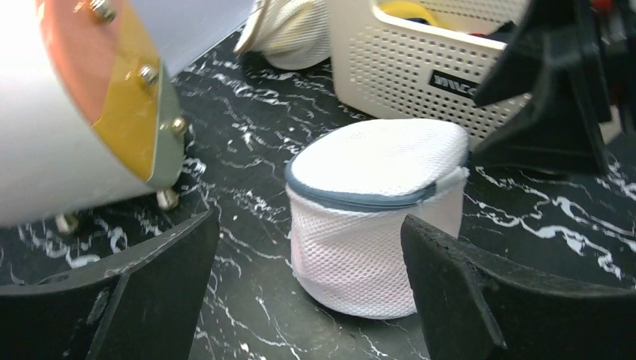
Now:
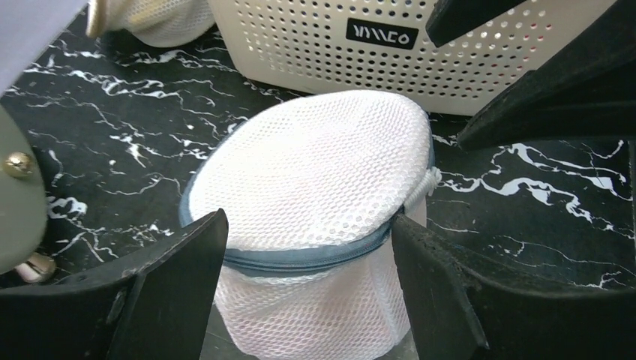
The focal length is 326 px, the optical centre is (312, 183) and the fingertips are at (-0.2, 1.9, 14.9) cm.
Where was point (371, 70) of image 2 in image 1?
[443, 112]
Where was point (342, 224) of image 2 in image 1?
[391, 184]
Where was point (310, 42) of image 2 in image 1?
[400, 82]
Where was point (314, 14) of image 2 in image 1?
[407, 63]
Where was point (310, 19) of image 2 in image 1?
[403, 65]
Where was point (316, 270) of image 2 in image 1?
[370, 208]
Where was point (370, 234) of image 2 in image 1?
[409, 194]
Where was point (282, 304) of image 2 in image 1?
[341, 234]
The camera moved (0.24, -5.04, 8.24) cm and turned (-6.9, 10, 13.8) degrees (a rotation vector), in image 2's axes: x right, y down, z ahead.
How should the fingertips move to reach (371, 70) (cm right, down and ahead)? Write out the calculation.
In image 1: (443, 112)
Lens distortion: small
With the camera's turn undone = (443, 112) rotated by (6.9, -10, -13.8) degrees = (360, 52)
Parallax in y = 52 - 70 = -18 px
Pixels from centre = 52 - 183 = -131 px
Depth = (focal length × move down - pixels from centre × move ahead) / parallax = (326 × (-5.04) - (-131) × 8.24) / (-18) = (-1643.04 - (-1079.44)) / (-18) = -563.6 / (-18) = 31.3 cm
Right of the camera = (x - centre x) × depth / focal length = (371 - 312) × 31.3 / 326 = 5.7 cm
Down from the camera = (y - centre y) × depth / focal length = (70 - 183) × 31.3 / 326 = -10.8 cm
From the fingertips = (right, down, depth) - fingertips = (5.7, -10.8, 31.3) - (-0.2, 1.9, 14.9) = (5.9, -12.7, 16.4) cm
Would closing now pinch that exact spot? no
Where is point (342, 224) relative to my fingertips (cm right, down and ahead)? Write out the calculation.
In image 1: (391, 184)
Lens distortion: small
With the camera's turn undone = (391, 184) rotated by (6.9, -10, -13.8) degrees = (327, 133)
Parallax in y = 133 - 224 = -91 px
Pixels from centre = 133 - 183 = -50 px
Depth = (focal length × move down - pixels from centre × move ahead) / parallax = (326 × (-5.04) - (-50) × 8.24) / (-91) = (-1643.04 - (-412)) / (-91) = -1231.04 / (-91) = 13.5 cm
Right of the camera = (x - centre x) × depth / focal length = (342 - 312) × 13.5 / 326 = 1.2 cm
Down from the camera = (y - centre y) × depth / focal length = (224 - 183) × 13.5 / 326 = 1.7 cm
From the fingertips = (right, down, depth) - fingertips = (1.2, 1.7, 13.5) - (-0.2, 1.9, 14.9) = (1.4, -0.2, -1.4) cm
Would closing now pinch that exact spot? maybe
